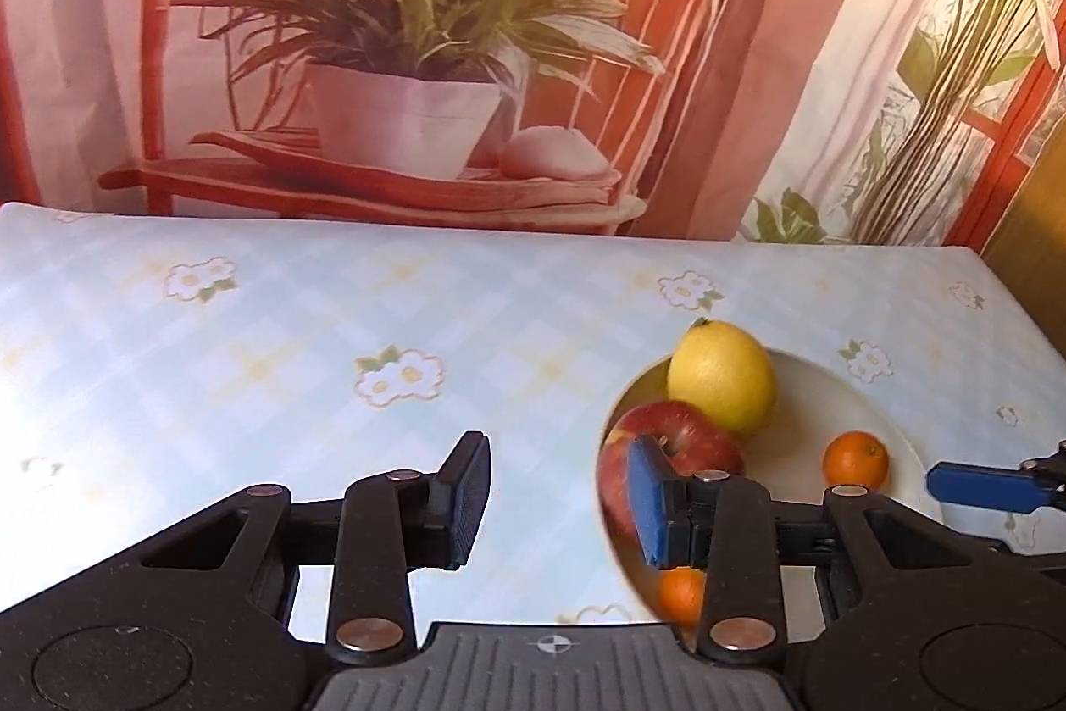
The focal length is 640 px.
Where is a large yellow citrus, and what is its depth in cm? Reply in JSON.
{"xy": [720, 369], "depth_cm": 29.0}
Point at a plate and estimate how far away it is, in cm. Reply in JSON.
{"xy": [819, 407], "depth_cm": 34.0}
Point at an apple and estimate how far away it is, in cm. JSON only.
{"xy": [692, 441], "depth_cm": 24.5}
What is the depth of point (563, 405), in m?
0.324
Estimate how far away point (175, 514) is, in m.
0.228
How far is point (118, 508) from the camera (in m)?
0.220
